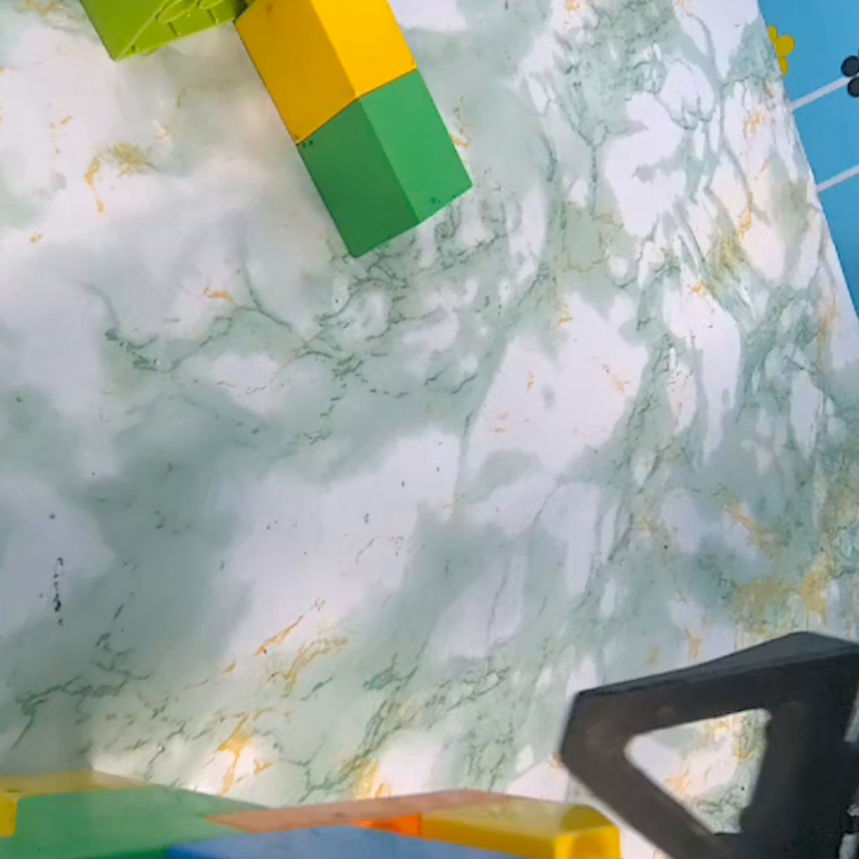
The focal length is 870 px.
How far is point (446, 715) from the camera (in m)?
0.287
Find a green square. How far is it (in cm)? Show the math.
Location: (389, 173)
Edges: (321, 196), (447, 131)
Span in pixels = √((447 − 321)² + (196 − 131)²) = 142 px
Real span ≈ 4.3 cm
Distance from the camera = focal length × real span / span in pixels = 870 × 4.3 / 142 = 26.3 cm
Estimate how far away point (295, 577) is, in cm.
25.6
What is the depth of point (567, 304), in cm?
36.2
